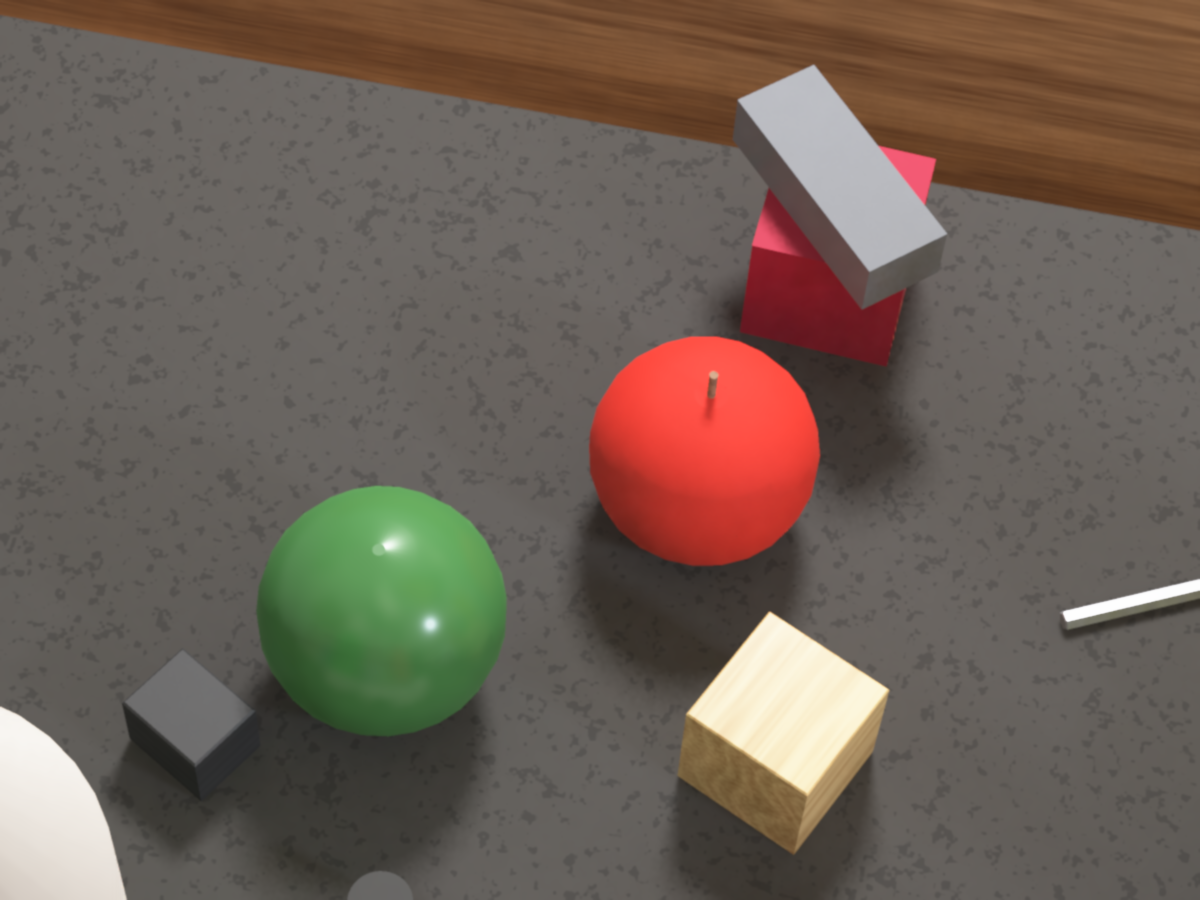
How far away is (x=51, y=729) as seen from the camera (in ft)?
2.729

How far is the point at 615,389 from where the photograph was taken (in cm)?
84.0

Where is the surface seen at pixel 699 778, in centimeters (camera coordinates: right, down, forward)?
(2.7, 9.1, 82.3)

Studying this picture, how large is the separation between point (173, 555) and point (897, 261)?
0.738 feet

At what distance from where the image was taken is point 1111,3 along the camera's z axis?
1.089 m

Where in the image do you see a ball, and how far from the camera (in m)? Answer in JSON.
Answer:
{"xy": [381, 611], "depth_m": 0.782}

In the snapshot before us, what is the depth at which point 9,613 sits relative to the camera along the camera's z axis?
850 millimetres

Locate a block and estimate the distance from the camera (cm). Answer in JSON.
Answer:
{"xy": [838, 186], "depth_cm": 85.9}

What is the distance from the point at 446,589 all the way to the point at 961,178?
1.536ft

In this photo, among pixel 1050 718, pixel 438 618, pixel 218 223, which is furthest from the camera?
pixel 218 223

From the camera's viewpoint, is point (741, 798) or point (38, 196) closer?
point (741, 798)

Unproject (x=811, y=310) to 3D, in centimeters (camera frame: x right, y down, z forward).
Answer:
(6.3, -4.2, 89.0)

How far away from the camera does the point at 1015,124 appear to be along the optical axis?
1158 mm

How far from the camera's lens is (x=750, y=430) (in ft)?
2.699

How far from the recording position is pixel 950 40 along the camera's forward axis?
112.4cm

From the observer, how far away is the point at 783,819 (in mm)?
807

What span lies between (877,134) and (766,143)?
12.56 inches

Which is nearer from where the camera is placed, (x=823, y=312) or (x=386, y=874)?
(x=386, y=874)

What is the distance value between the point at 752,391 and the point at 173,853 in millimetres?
204
